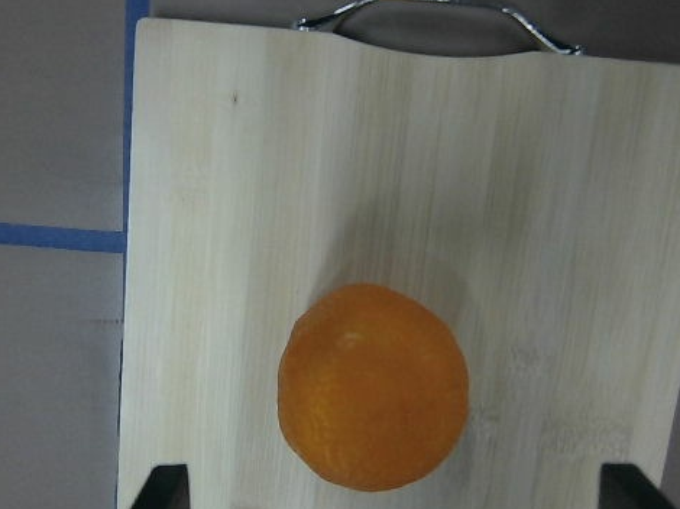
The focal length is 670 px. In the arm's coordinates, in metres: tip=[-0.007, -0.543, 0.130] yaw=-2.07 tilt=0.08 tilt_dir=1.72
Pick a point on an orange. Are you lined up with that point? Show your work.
Orange: pixel (372, 370)
Going straight down, the gripper lands at: (386, 383)
Gap right in the image ≈ -0.004 m
Gap up in the image ≈ 0.003 m
Image right, in the arm's axes = (cos(yaw), sin(yaw)) = (cos(-2.07), sin(-2.07)) = (-0.479, -0.878)
Image up, in the arm's axes = (-sin(yaw), cos(yaw)) = (0.878, -0.479)
Move = gap right · image right + gap up · image up = -0.004 · (-0.479, -0.878) + 0.003 · (0.878, -0.479) = (0.005, 0.002) m
New position = tip + move = (-0.007, -0.543) + (0.005, 0.002) = (-0.002, -0.541) m
Length of the move = √(0.005² + 0.002²) = 0.005 m
Lined up (within 0.02 m)? 0.005 < 0.02, so yes
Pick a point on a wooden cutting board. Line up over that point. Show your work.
Wooden cutting board: pixel (530, 193)
Going straight down, the gripper lands at: (386, 383)
Gap right in the image ≈ 0.060 m
Gap up in the image ≈ 0.057 m
Image right, in the arm's axes = (cos(yaw), sin(yaw)) = (cos(-2.07), sin(-2.07)) = (-0.479, -0.878)
Image up, in the arm's axes = (-sin(yaw), cos(yaw)) = (0.878, -0.479)
Move = gap right · image right + gap up · image up = 0.060 · (-0.479, -0.878) + 0.057 · (0.878, -0.479) = (0.021, -0.080) m
New position = tip + move = (-0.007, -0.543) + (0.021, -0.080) = (0.014, -0.623) m
Length of the move = √(0.021² + (-0.080)²) = 0.083 m
Lined up to begin with (within 0.02 m)? 0.083 ≥ 0.02, so no
